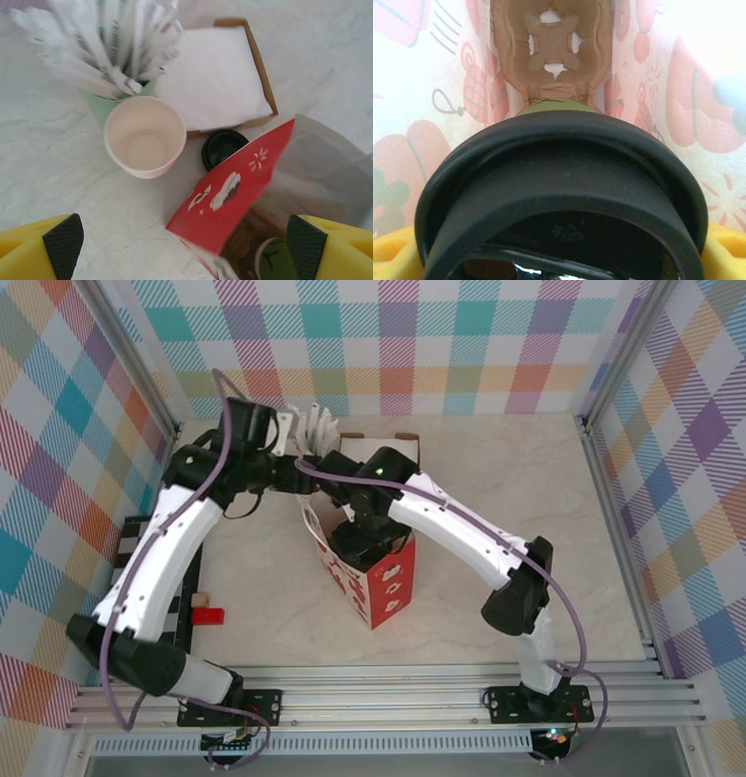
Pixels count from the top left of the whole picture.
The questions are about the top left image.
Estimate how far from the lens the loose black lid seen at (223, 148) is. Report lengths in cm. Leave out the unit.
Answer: 40.0
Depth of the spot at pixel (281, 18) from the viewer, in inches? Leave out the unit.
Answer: 21.1
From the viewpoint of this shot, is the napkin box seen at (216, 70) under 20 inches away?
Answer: yes
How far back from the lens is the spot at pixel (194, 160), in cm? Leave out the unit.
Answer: 41.2
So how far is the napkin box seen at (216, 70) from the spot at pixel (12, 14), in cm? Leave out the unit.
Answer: 40.7
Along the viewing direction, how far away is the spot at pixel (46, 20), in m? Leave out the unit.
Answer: 0.186
